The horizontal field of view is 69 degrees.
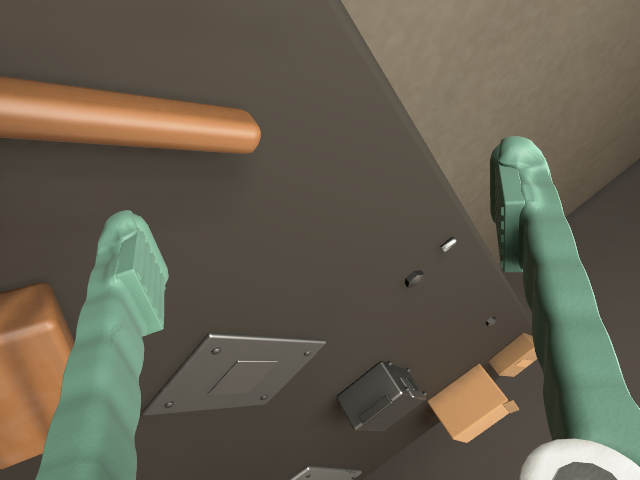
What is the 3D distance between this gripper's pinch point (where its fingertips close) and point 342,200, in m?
0.319

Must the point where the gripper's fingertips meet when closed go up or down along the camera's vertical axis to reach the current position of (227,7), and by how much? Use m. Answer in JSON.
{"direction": "up", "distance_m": 0.138}

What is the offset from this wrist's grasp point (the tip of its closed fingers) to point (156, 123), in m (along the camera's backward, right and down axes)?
(-0.114, -0.101, -0.062)

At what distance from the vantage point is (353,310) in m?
0.688

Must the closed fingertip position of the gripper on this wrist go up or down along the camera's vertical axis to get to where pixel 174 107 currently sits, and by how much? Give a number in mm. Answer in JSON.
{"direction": "up", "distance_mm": 76}

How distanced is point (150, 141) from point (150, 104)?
23 mm

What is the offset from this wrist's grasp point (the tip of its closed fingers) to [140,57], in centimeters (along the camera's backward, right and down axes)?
(-11.7, -11.2, -10.4)

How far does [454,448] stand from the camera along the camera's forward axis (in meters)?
2.802

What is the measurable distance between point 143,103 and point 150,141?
2.4 centimetres

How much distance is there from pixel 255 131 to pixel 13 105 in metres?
0.146

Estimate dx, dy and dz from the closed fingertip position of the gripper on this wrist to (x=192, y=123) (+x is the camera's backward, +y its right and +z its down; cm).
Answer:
(-12.9, -8.3, -6.6)

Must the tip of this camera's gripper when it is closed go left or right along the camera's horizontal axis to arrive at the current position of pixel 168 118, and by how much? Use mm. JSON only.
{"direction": "left", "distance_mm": 95}

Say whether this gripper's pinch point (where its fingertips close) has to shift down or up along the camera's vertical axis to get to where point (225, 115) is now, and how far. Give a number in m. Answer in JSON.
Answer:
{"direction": "up", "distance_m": 0.077}

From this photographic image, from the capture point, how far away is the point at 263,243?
0.480 meters

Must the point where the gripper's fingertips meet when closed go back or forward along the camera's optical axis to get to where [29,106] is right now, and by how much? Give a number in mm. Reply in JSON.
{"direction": "forward", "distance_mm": 71}

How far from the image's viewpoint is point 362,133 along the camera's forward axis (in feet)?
1.433

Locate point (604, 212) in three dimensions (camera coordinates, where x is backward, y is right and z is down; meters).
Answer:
(-2.846, 1.733, -0.168)

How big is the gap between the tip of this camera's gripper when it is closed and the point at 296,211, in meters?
0.295

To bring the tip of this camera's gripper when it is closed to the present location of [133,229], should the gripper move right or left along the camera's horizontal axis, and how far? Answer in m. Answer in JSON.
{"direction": "left", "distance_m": 0.064}

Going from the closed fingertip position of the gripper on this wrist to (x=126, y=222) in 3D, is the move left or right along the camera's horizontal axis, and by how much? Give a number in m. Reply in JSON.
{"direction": "left", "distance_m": 0.067}
